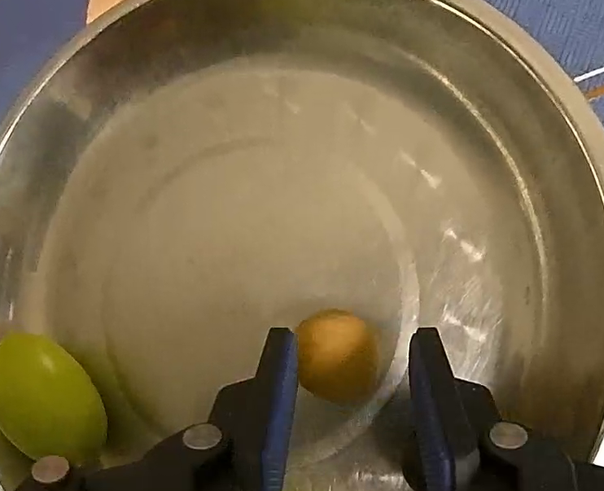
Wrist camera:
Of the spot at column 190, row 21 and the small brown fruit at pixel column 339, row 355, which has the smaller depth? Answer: the small brown fruit at pixel column 339, row 355
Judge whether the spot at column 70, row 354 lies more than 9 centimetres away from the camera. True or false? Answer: true
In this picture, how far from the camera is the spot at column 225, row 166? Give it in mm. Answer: 177 millimetres
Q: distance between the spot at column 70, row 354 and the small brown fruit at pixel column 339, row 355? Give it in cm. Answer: 11.3 centimetres
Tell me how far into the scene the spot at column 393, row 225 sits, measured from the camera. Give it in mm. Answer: 156 millimetres
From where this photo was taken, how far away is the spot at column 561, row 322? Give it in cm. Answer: 12.6 centimetres
